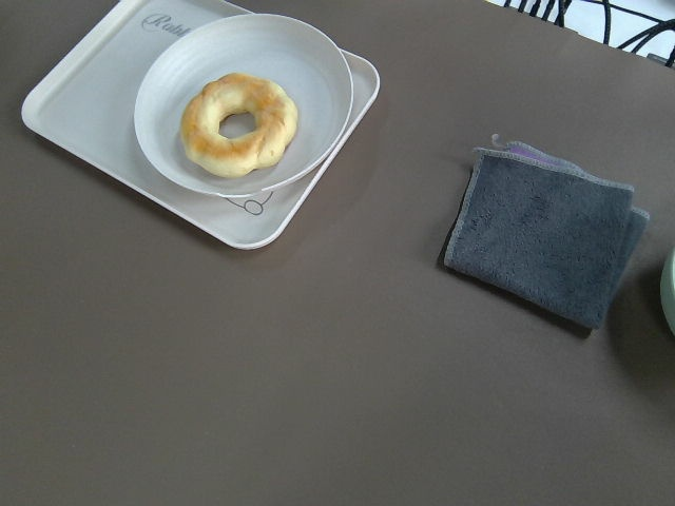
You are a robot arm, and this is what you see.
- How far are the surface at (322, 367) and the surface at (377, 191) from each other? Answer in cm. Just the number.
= 15.6
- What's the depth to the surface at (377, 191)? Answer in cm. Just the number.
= 42.0
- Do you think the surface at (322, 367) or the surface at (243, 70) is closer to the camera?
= surface at (322, 367)
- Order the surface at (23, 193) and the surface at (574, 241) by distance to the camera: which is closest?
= surface at (574, 241)
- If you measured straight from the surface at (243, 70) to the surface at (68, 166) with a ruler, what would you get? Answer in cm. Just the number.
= 19.0
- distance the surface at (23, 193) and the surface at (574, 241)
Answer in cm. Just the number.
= 48.3
